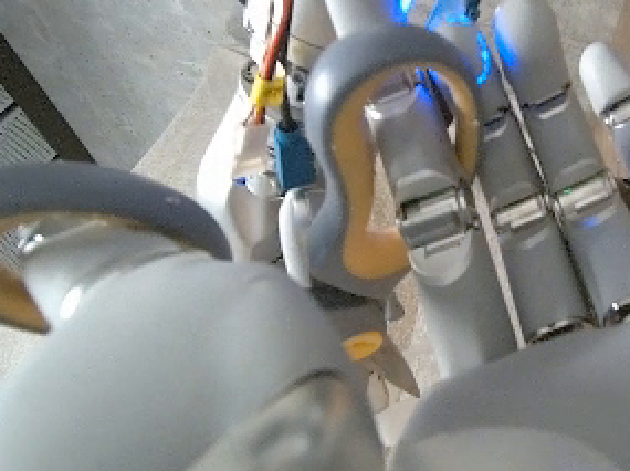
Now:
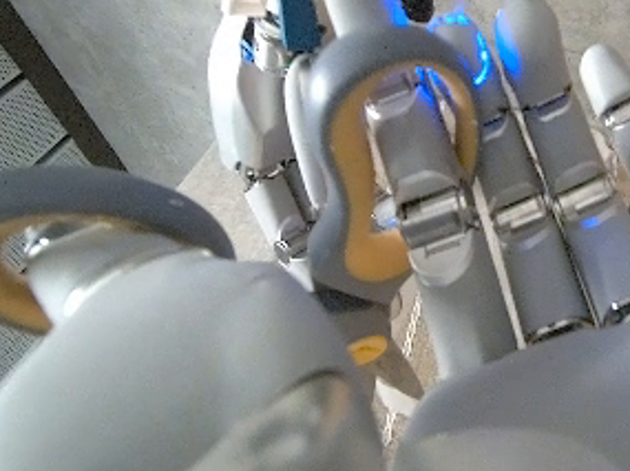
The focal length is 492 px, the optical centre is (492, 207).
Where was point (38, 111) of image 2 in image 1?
out of view
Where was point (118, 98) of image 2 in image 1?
[69, 65]
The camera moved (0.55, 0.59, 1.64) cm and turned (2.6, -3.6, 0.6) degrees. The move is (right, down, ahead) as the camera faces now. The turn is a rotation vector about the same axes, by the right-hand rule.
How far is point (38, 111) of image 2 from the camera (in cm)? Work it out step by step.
In image 1: out of view, so can't triangulate
Depth ≈ 135.7 cm
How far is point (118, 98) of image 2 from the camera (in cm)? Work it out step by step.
In image 1: (69, 65)
Lens distortion: small, but non-square pixels can throw off triangulation
Depth ≈ 140.7 cm
